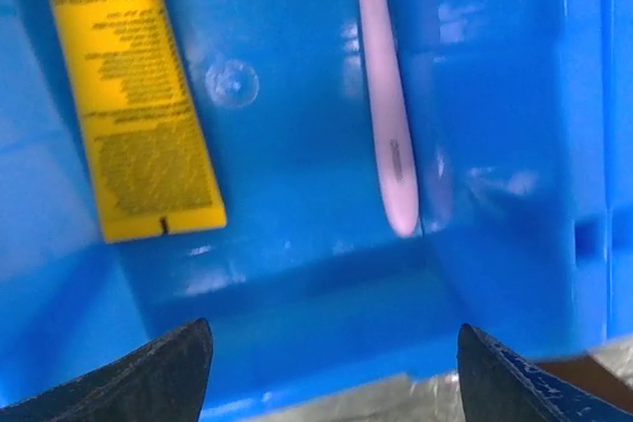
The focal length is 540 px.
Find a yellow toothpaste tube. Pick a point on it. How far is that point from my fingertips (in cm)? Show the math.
Where the fingertips would meet: pixel (332, 335), depth ≈ 14.9 cm
Yellow toothpaste tube: pixel (132, 105), depth ≈ 18.0 cm
Ahead = object depth - fingertip depth = 18.0 - 14.9 = 3.1 cm
Right of the fingertips ≈ -6.8 cm
Down from the fingertips ≈ -7.3 cm
Straight-line distance = √(ahead² + right² + down²) = √(3.1² + (-6.8)² + (-7.3)²) = 10.4 cm
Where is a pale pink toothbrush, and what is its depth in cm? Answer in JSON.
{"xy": [385, 119], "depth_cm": 21.2}
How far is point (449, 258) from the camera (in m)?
0.22
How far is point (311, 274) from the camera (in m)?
0.23
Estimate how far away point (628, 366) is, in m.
0.30
